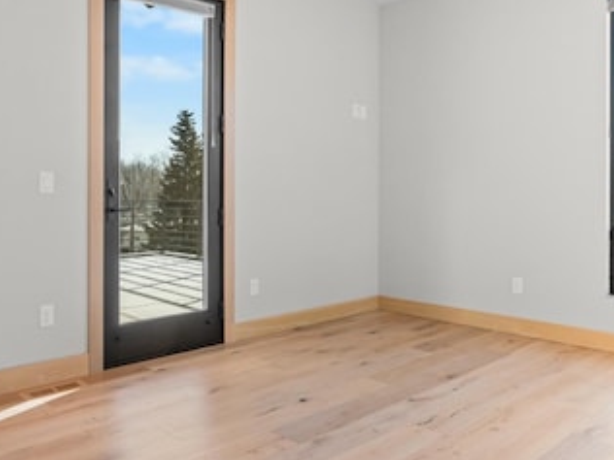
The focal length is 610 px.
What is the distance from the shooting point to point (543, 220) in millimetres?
4265

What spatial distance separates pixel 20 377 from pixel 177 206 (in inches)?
53.6

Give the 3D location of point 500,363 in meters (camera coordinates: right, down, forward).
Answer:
(1.16, 0.80, 3.65)

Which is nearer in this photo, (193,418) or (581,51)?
(193,418)

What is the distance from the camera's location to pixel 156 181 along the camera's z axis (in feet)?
12.6

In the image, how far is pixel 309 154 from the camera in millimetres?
4731

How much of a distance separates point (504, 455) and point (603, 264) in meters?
2.09

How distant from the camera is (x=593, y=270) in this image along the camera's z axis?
4030mm

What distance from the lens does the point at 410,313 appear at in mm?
5121

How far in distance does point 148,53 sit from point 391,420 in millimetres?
2597

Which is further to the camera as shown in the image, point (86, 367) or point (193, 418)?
point (86, 367)

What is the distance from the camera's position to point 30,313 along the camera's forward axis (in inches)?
128

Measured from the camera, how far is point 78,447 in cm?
248

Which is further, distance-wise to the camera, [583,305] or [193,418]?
[583,305]

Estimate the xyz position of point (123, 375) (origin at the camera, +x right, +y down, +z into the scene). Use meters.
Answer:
(-1.04, 0.82, 3.47)

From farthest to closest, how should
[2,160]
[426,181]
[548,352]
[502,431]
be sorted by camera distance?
[426,181] → [548,352] → [2,160] → [502,431]

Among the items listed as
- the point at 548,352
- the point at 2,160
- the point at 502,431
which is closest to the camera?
the point at 502,431

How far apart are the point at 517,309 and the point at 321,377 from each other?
1.78m

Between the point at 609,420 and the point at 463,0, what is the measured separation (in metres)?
3.25

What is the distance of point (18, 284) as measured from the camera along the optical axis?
10.5 feet

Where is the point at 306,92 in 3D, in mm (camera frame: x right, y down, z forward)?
(-5, -1061, 4689)

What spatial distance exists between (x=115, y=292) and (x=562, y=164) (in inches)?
119

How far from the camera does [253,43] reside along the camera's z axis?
170 inches
